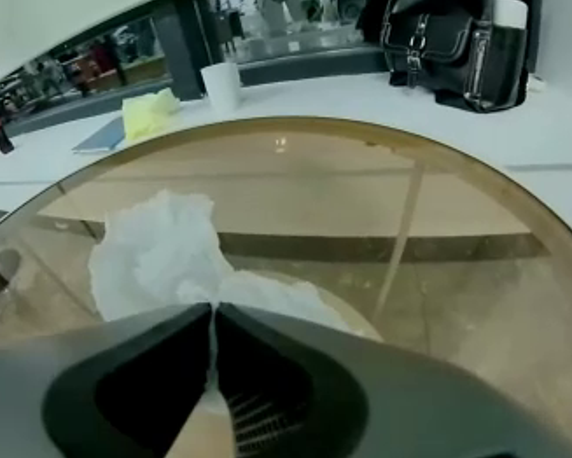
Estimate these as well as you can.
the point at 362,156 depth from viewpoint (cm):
28.7
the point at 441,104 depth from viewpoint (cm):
43.6
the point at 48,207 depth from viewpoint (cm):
26.9
